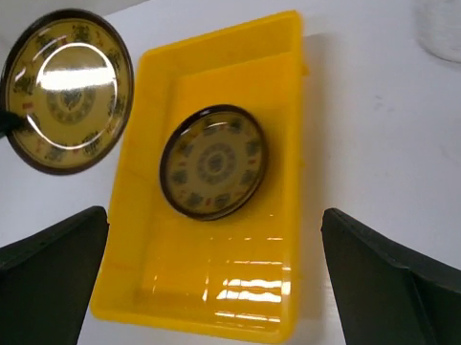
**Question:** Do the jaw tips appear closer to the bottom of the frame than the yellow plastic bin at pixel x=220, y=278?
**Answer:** No.

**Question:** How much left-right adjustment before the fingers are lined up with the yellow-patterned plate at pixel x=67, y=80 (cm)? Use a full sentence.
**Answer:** The lateral move that lines the hand up with the yellow-patterned plate at pixel x=67, y=80 is 14.4 centimetres left.

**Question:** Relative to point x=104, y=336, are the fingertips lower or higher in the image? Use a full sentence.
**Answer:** The fingertips are higher in the image.

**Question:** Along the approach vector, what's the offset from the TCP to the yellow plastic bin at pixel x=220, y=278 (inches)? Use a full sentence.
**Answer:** For the fingertips to be even with the yellow plastic bin at pixel x=220, y=278, the arm must advance 4.0 inches.

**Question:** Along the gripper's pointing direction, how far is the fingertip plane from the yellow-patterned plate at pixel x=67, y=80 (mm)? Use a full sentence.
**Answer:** Looking down the gripper's axis, the fingertips are behind the yellow-patterned plate at pixel x=67, y=80 by 203 millimetres.

